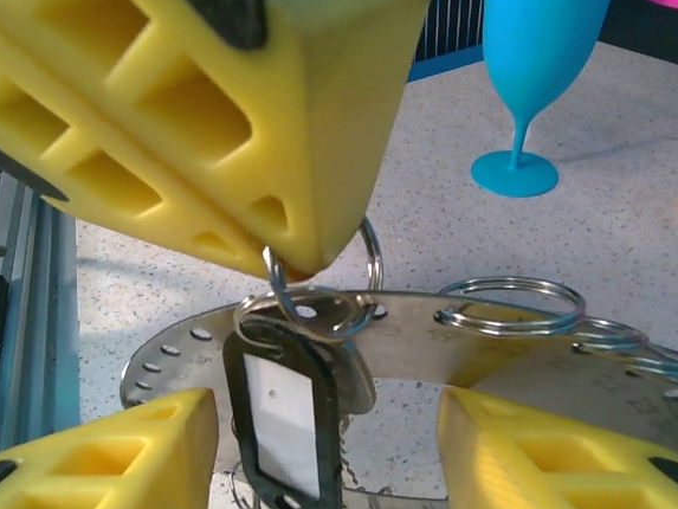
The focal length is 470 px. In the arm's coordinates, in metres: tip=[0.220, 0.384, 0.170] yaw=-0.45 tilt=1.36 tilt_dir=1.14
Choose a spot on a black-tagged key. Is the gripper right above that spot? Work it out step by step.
Black-tagged key: pixel (285, 419)
Spot straight below the gripper: (326, 412)
Offset right in the image: about -0.009 m
Offset up in the image: about 0.000 m
Image right, in the arm's axes = (cos(yaw), sin(yaw)) = (cos(-0.45), sin(-0.45)) = (0.900, -0.435)
Image up, in the arm's axes = (-sin(yaw), cos(yaw)) = (0.435, 0.900)
Move = offset right * image right + offset up * image up = -0.009 * (0.900, -0.435) + 0.000 * (0.435, 0.900) = (-0.008, 0.004) m
Goal = tip + move = (0.220, 0.384) + (-0.008, 0.004) = (0.212, 0.388) m
Distance to move = sqrt((-0.008)^2 + 0.004^2) = 0.009 m
Lined up (within 0.02 m)? 0.009 < 0.02, so yes
